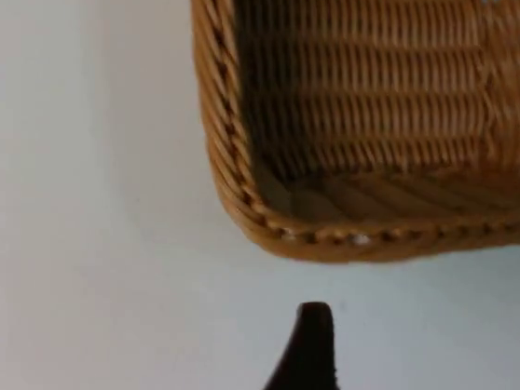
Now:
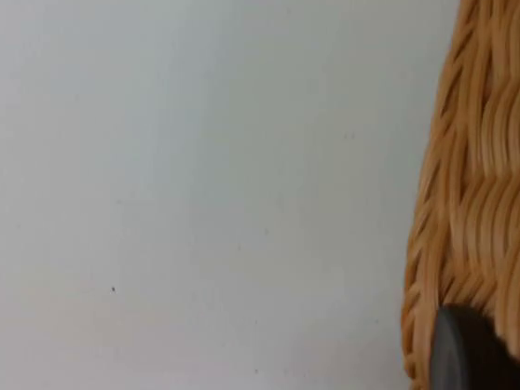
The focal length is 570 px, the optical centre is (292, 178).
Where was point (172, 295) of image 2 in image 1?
[17, 112]
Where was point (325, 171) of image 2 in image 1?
[117, 7]
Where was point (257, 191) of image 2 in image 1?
[64, 29]
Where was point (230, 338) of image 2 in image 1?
[71, 137]
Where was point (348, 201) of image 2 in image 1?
[142, 27]
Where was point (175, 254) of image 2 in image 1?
[11, 83]
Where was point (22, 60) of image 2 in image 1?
out of view
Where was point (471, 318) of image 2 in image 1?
on the gripper
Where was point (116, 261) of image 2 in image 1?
out of view
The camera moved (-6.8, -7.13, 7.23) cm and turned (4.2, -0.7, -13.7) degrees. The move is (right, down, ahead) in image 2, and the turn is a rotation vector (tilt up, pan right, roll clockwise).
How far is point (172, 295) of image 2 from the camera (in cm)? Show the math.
In image 1: (17, 112)
Lens distortion: small
With the camera's turn undone = (17, 112) rotated by (-4.2, 0.7, 13.7) degrees = (46, 93)
Disparity in y = 93 − 295 = -202 px
Pixels from centre = 93 − 178 = -85 px
Depth = (focal length × move down − pixels from centre × move ahead) ÷ disparity = (570 × (-7.13) − (-85) × 7.23) ÷ (-202) = (-4064.1 − (-614.55)) ÷ (-202) = -3449.55 ÷ (-202) = 17.1 cm
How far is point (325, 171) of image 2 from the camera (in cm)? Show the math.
In image 1: (117, 7)
Lens distortion: small
With the camera's turn undone = (117, 7) rotated by (-4.2, 0.7, 13.7) degrees = (168, 17)
Disparity in x = 168 − 325 = -157 px
Pixels from centre = 168 − 292 = -124 px
Depth = (focal length × move right − pixels from centre × move ahead) ÷ disparity = (570 × (-6.8) − (-124) × 7.23) ÷ (-157) = (-3876 − (-896.52)) ÷ (-157) = -2979.48 ÷ (-157) = 19.0 cm
